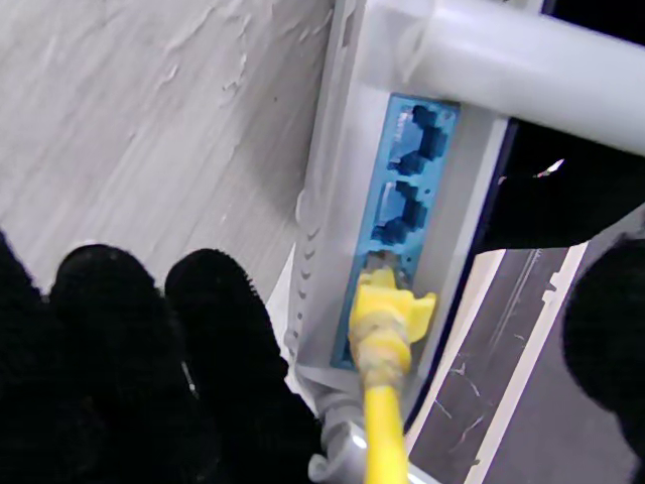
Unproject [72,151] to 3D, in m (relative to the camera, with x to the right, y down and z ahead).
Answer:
(-0.059, -0.021, 0.125)

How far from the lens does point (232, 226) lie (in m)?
0.191

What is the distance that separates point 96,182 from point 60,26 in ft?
0.118

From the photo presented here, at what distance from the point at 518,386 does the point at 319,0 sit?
1.280 feet

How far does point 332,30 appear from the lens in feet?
0.676

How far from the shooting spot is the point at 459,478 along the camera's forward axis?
46.6 cm

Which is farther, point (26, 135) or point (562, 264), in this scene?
point (562, 264)

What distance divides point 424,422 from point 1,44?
0.463m

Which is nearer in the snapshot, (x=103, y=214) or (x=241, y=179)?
(x=103, y=214)

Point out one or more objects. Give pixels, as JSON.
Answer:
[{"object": "yellow plug", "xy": [385, 315]}, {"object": "blue ports", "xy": [411, 178]}]

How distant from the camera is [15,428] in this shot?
6.1cm

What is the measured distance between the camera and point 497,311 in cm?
52.5

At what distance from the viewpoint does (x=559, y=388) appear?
1.582 feet

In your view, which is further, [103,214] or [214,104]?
[214,104]

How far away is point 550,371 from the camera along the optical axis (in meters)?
0.490

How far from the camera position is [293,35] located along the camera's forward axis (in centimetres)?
19.8

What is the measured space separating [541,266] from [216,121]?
43.6 cm

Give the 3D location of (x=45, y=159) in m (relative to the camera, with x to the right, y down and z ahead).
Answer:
(-0.063, -0.019, 0.119)
